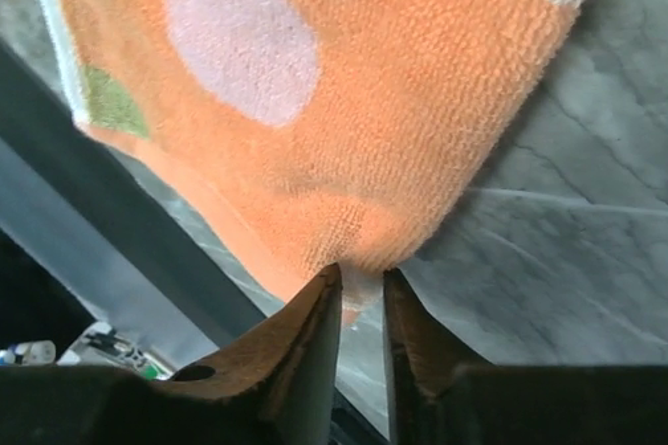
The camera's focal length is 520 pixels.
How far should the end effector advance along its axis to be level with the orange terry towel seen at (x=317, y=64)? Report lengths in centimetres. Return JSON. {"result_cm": 1.2}
